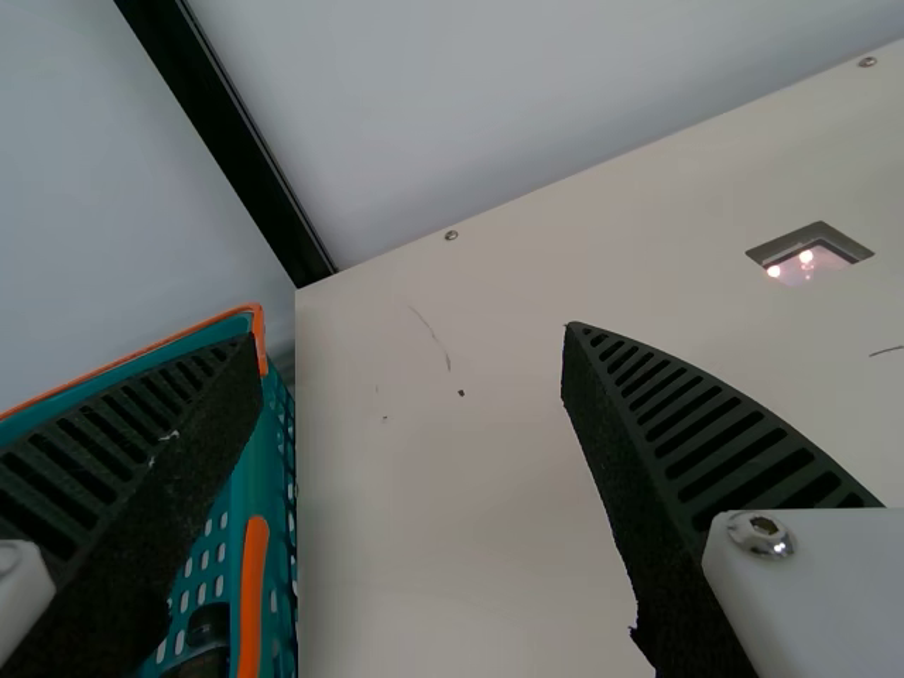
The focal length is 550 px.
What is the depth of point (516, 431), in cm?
35.6
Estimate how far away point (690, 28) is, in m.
0.538
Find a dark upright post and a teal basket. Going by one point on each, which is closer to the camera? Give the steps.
Dark upright post: at (233, 143), depth ≈ 46.6 cm
Teal basket: at (278, 466), depth ≈ 35.9 cm
Compare the depths: 35.9 < 46.6
Closer: teal basket
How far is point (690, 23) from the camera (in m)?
0.535
